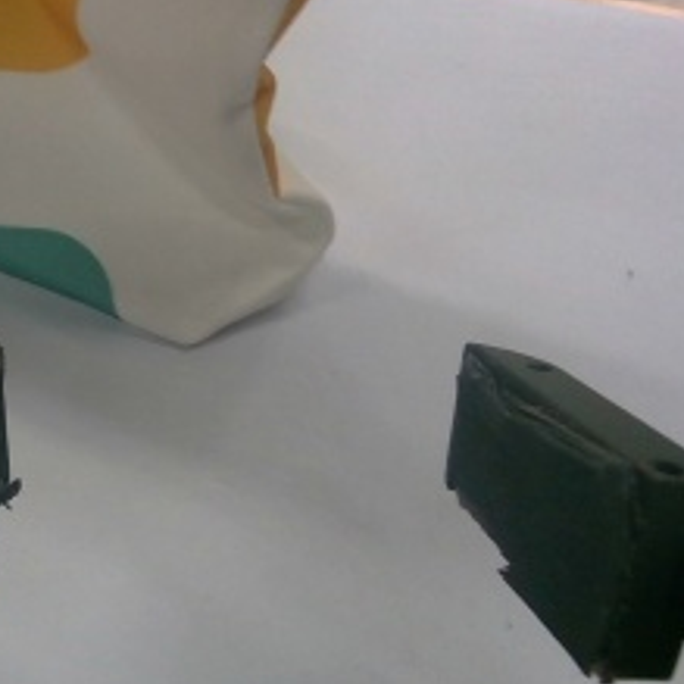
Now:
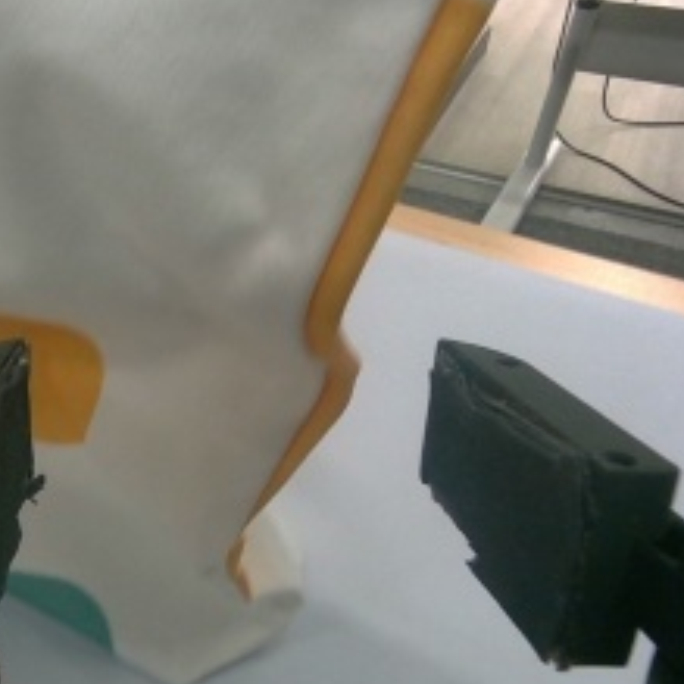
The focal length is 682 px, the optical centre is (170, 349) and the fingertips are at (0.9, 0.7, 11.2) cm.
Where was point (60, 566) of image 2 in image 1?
[49, 219]
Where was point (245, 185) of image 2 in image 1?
out of view
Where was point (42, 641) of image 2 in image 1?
[29, 315]
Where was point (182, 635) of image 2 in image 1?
[192, 286]
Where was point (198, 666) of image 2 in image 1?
[210, 320]
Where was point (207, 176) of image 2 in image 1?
out of view
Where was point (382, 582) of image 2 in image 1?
[413, 249]
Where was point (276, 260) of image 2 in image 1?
out of view
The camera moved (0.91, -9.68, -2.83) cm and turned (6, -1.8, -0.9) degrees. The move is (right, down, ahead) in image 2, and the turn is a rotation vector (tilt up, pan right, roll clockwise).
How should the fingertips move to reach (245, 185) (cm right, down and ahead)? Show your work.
Same point in image 1: out of view, so can't triangulate
Estimated depth: about 12.2 cm
Right of the camera = (x - centre x) * depth / focal length = (245 - 170) * 12.2 / 682 = 1.3 cm
Down from the camera = (y - centre y) * depth / focal length = (185 - 349) * 12.2 / 682 = -2.9 cm
From the fingertips = (right, down, depth) - fingertips = (1.3, -2.9, 12.2) - (0.9, 0.7, 11.2) = (0.4, -3.6, 1.0) cm
Between the fingers? no
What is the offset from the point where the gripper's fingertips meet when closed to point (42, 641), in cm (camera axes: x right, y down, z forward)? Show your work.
Same point in image 1: (29, 315)
Lens distortion: small
Without the rotation = (29, 315) rotated by (-6, 1.8, 0.9) degrees = (51, 384)
Parallax in y = 384 - 641 = -257 px
Pixels from centre = 384 - 349 = 35 px
Depth = (focal length * move down - pixels from centre * move ahead) / parallax = (682 * (-9.68) - 35 * (-2.83)) / (-257) = (-6601.76 - (-99.05)) / (-257) = -6502.71 / (-257) = 25.3 cm
Right of the camera = (x - centre x) * depth / focal length = (42 - 170) * 25.3 / 682 = -4.7 cm
Down from the camera = (y - centre y) * depth / focal length = (641 - 349) * 25.3 / 682 = 10.8 cm
From the fingertips = (right, down, depth) - fingertips = (-4.7, 10.8, 25.3) - (0.9, 0.7, 11.2) = (-5.6, 10.1, 14.1) cm
Between the fingers? no
